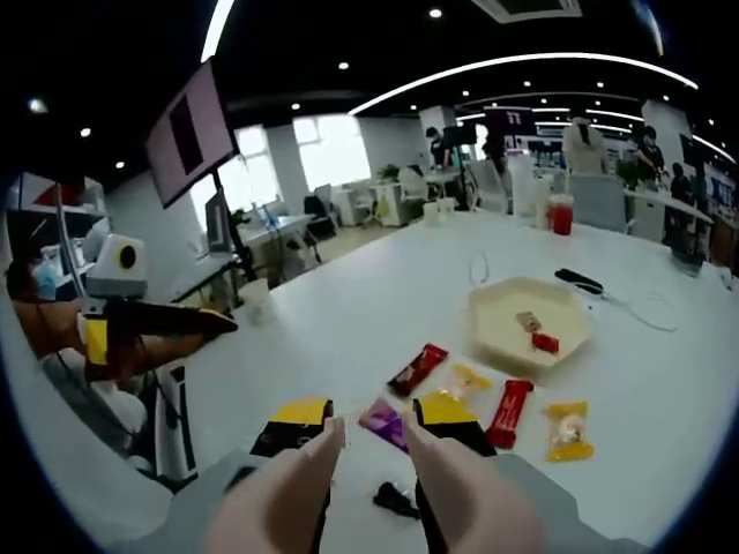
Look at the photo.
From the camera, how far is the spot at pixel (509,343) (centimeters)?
approximately 30.0 cm
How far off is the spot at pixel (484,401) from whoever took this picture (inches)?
approximately 9.4 in
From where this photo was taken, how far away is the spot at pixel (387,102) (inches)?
approximately 184.1 in
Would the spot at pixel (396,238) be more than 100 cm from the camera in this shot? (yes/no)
no
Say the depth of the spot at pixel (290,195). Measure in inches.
approximately 181.4 in
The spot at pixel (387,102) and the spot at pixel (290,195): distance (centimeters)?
approximately 328.9 cm
